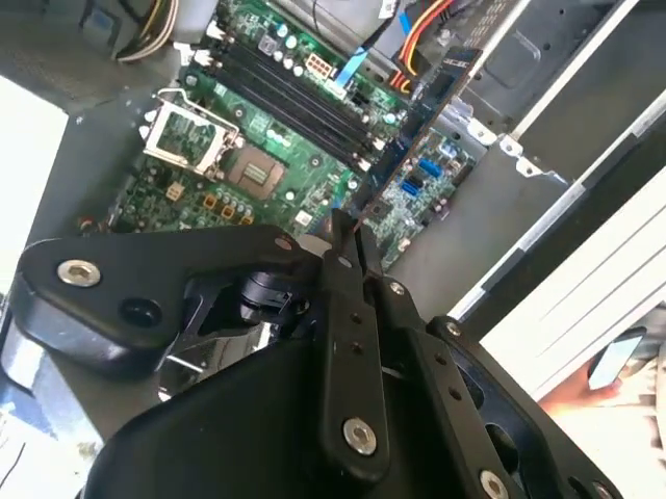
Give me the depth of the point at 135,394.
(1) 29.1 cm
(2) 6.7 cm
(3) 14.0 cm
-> (2)
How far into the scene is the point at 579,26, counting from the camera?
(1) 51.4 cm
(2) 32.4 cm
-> (2)
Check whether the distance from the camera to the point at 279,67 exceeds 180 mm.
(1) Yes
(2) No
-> (1)
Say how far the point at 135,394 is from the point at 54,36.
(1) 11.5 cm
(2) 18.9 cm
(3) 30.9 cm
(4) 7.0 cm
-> (3)
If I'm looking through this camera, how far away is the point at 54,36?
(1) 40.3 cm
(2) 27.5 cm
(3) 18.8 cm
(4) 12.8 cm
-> (2)
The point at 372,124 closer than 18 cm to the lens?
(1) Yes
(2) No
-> (2)
